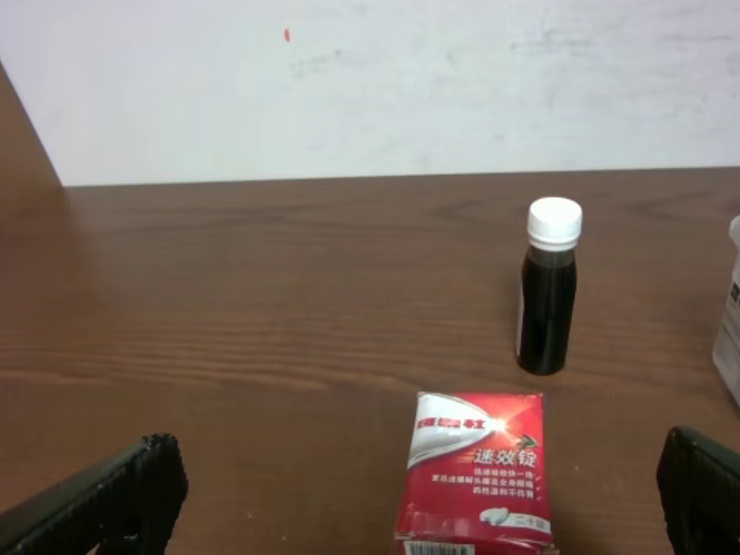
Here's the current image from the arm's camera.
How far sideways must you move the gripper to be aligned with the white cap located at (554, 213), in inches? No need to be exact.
3 in to the right.
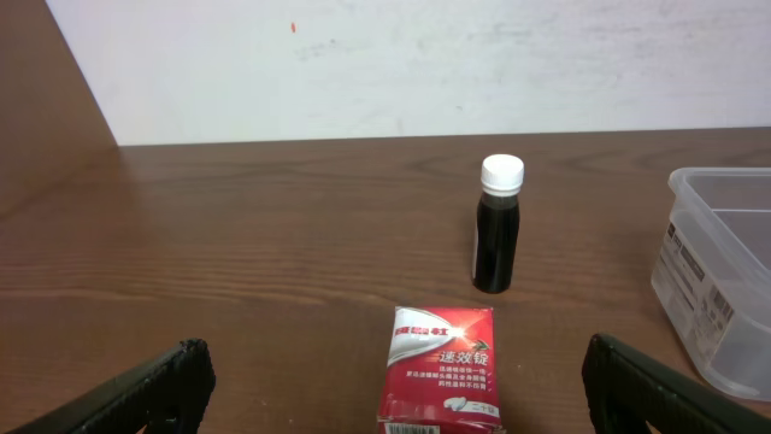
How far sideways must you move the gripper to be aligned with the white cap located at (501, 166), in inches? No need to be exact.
3 in to the right.
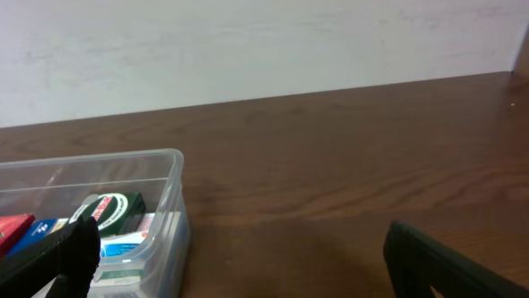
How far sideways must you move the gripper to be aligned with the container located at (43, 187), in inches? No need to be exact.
9 in to the left.
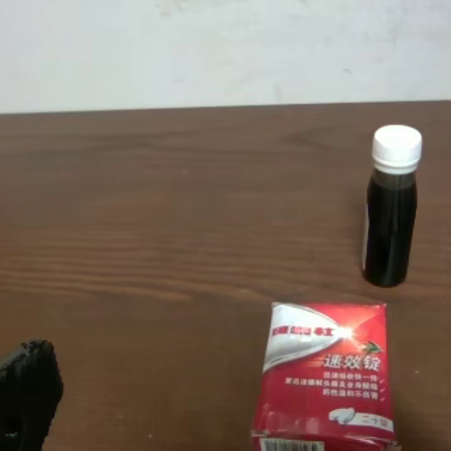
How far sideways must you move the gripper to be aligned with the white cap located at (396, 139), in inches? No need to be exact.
3 in to the right.
